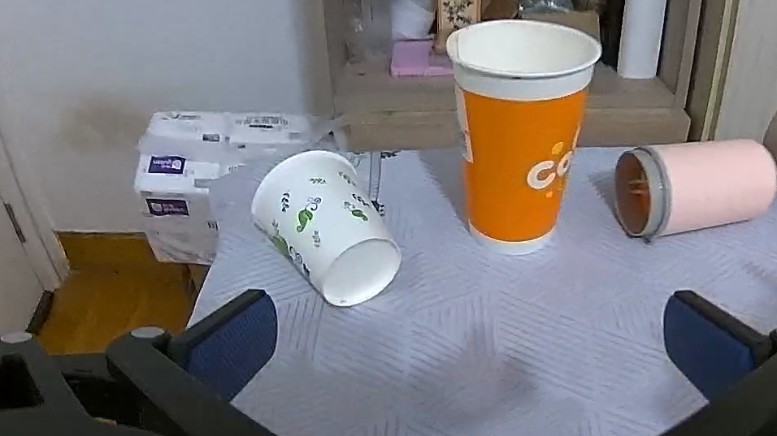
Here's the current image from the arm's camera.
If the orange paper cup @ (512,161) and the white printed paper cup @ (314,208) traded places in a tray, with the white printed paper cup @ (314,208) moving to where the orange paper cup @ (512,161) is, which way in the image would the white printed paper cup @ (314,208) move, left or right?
right
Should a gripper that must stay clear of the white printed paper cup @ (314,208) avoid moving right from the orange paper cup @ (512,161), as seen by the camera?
no
